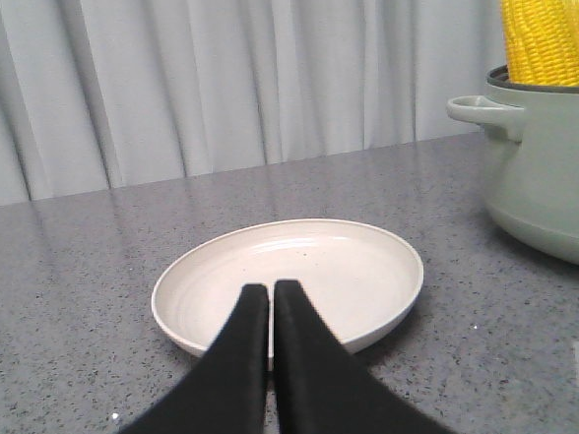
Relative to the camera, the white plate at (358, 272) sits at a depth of 15.6 inches.
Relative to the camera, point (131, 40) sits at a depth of 27.2 inches.
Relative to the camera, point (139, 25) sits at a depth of 27.2 inches.
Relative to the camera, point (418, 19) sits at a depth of 28.9 inches.
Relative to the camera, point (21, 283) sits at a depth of 18.8 inches.
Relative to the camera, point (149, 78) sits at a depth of 28.2 inches.
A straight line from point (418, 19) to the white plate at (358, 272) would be 19.7 inches long.
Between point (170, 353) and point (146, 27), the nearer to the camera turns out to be point (170, 353).
